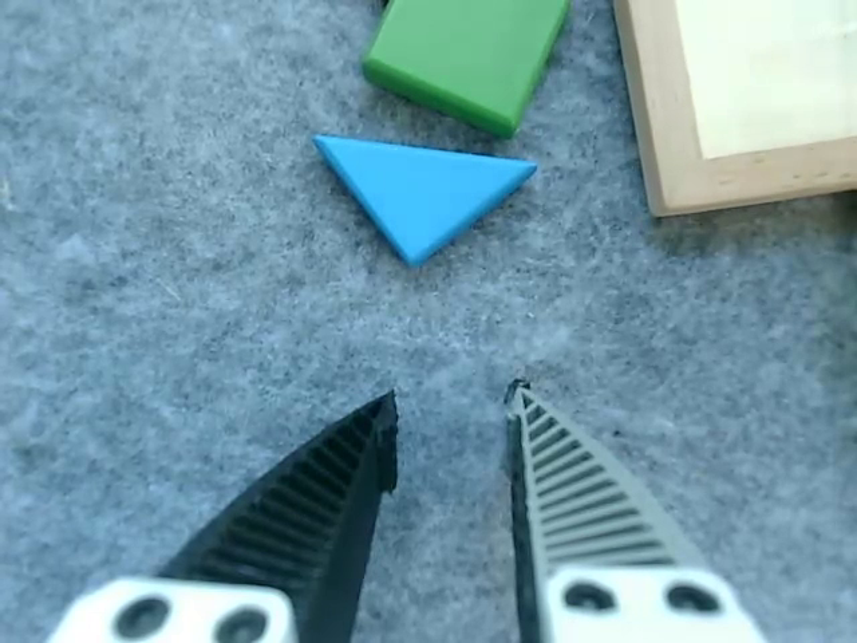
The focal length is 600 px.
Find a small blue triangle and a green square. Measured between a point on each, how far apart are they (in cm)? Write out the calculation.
Small blue triangle: pixel (423, 194), depth: about 12.2 cm
Green square: pixel (469, 59), depth: about 12.1 cm
Gap in the image plane: about 2.8 cm
Depth gap = 12.2 - 12.1 = 0.1 cm
Straight-line distance = sqrt(gap in the image plane^2 + depth gap^2) = sqrt(2.8^2 + 0.1^2) = 2.8 cm
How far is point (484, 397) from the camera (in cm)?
12.7
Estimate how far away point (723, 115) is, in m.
0.123
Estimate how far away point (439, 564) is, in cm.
12.4
